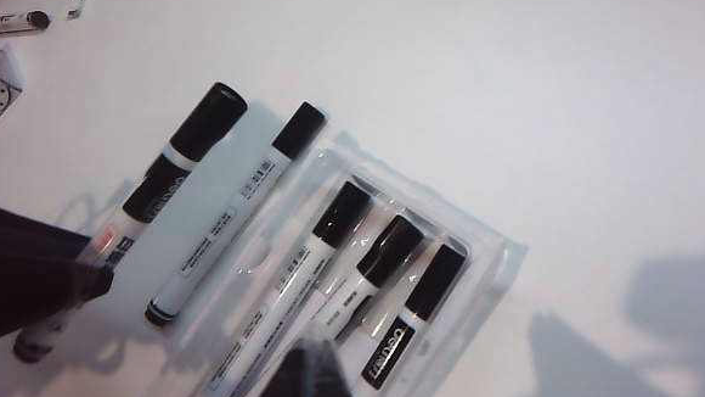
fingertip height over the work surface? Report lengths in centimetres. The tips are 15.3 centimeters up.
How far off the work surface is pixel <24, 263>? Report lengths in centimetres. It's 11.2 centimeters up.
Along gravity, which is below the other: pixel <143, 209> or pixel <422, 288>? Pixel <422, 288> is lower.
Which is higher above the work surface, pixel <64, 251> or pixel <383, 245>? It's pixel <64, 251>.
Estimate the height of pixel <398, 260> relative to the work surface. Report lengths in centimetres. Its height is 1.6 centimeters.
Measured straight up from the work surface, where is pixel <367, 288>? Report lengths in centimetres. It's 1.8 centimeters up.
